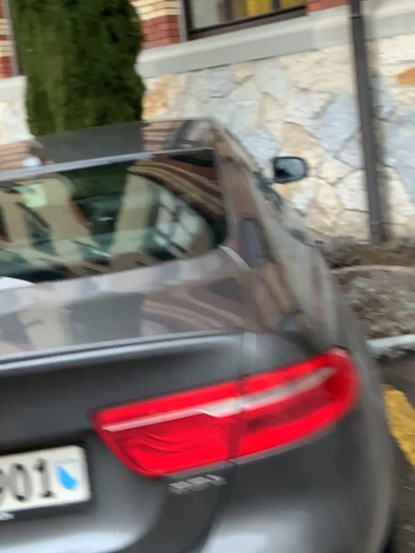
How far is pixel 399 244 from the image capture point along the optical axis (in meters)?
4.75

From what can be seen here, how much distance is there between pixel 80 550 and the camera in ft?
4.61

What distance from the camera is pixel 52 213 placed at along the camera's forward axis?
6.76ft

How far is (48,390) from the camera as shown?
135 cm

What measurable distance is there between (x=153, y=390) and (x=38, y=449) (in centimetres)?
25

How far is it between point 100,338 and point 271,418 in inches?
13.7

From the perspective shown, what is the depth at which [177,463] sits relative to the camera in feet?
4.56

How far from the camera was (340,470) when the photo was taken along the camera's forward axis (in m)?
1.60

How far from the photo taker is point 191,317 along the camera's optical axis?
59.2 inches

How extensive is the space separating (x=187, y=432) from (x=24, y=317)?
38 centimetres

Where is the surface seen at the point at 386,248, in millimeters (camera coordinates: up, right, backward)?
(180, 1123, -4704)

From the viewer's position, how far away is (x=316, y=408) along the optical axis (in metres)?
1.47

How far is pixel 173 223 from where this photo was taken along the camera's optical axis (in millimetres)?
2015

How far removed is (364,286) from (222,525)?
2.97m

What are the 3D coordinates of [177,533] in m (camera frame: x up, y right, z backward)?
(-0.47, -0.06, -1.42)

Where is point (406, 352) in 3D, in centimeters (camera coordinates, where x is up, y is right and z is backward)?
(-37, 99, -376)
